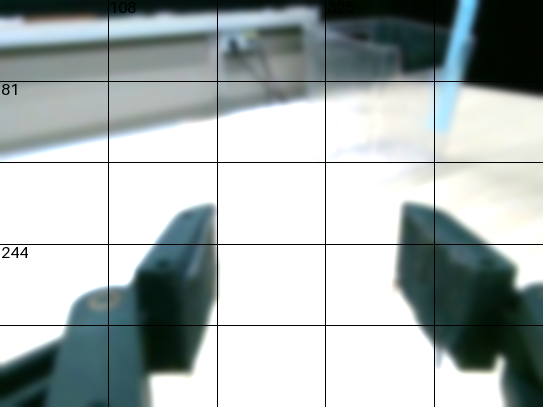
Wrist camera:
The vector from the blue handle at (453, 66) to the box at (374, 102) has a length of 8.2 centimeters.
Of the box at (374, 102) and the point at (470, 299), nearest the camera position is the point at (470, 299).
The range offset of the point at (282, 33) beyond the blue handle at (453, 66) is 135.9 centimeters.
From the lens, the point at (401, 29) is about 33.6 centimeters away.
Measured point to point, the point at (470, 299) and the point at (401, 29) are 33.1 centimeters apart.
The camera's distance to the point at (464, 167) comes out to 32.4 centimeters.
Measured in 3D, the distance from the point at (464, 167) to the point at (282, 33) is 151.3 centimeters.
